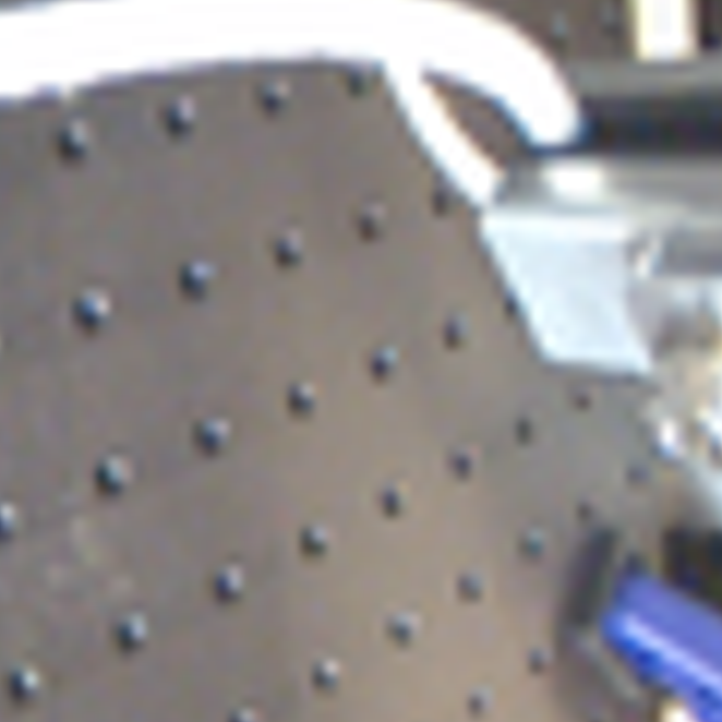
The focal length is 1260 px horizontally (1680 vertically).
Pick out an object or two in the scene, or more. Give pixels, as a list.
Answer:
- cable (126, 42)

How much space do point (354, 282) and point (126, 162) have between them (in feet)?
0.211

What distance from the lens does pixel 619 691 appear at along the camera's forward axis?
36.9 cm

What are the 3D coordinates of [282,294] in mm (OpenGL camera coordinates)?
(-17, 11, -270)

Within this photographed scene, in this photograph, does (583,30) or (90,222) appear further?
(583,30)

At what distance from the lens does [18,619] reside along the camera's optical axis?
230 millimetres

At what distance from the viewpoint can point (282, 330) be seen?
0.271 m

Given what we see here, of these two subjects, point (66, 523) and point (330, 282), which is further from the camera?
point (330, 282)

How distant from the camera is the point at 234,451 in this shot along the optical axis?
264mm

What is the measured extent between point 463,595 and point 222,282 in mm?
101

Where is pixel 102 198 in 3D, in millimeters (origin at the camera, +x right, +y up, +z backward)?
(-49, 23, -237)

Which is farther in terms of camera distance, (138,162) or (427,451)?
(427,451)

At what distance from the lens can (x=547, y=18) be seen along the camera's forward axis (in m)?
0.329

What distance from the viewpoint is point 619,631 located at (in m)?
0.356

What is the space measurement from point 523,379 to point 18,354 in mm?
147

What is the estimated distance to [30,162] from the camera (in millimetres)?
226

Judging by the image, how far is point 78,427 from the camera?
0.237 meters

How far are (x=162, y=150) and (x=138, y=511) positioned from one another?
0.054 meters
